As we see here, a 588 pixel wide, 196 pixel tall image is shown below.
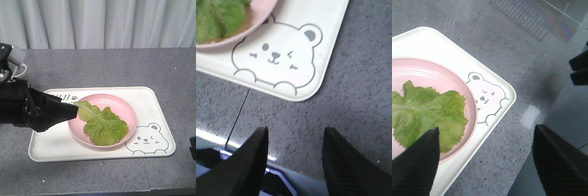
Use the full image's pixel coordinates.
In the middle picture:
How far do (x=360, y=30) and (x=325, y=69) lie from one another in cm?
7.3

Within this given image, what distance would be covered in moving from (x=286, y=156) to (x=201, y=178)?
174 mm

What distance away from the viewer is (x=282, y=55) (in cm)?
25.9

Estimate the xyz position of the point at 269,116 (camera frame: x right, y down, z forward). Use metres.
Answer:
(-0.029, 0.022, 0.245)

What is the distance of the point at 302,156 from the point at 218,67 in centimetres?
15.3

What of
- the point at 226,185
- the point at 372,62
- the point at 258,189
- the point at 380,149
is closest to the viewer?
the point at 226,185

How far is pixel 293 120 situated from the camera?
9.55 inches

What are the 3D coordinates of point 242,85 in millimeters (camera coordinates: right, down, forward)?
(-65, -16, 255)

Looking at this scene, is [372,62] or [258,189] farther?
[372,62]

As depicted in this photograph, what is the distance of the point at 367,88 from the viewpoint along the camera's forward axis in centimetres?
24.3

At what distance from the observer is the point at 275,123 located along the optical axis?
24.3cm

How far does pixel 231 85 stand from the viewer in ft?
0.838

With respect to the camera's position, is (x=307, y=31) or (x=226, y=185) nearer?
(x=226, y=185)

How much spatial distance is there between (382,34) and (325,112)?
126mm

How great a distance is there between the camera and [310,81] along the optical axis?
24.8 cm

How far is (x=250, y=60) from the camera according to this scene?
10.22 inches

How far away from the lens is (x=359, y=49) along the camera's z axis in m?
0.256
